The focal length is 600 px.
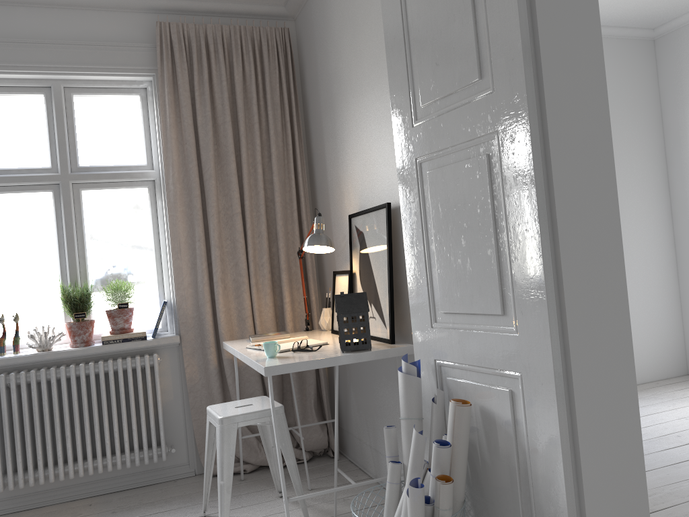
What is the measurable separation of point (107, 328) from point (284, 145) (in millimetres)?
1513

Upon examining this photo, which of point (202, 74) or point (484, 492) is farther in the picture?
point (202, 74)

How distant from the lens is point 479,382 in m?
1.93

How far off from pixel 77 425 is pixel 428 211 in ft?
7.53

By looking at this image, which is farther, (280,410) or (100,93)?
(100,93)

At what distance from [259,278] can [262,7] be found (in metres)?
1.67

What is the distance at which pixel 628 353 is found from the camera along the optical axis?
5.66 ft

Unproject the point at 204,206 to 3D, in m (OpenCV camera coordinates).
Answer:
(-0.83, -0.30, 3.53)

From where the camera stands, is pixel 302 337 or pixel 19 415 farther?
pixel 19 415

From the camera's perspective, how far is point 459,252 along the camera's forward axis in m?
1.95

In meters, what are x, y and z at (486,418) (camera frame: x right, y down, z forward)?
(0.45, 0.52, 1.90)

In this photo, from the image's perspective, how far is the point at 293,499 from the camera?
232 centimetres

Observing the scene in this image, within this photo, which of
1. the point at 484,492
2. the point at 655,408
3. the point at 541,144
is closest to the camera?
the point at 541,144

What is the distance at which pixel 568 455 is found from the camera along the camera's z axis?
1652 millimetres

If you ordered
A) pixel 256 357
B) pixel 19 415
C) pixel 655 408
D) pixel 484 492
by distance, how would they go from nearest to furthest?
pixel 484 492, pixel 256 357, pixel 19 415, pixel 655 408

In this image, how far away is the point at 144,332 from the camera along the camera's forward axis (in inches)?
132

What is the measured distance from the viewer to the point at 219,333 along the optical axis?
3412 millimetres

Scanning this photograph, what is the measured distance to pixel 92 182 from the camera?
11.3 ft

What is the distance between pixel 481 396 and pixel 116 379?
2.28 metres

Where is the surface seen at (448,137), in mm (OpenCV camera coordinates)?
(342, -390, 1962)

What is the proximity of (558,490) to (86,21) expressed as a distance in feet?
11.0

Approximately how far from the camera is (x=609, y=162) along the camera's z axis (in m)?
1.74

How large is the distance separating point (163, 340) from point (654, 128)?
4.10 meters
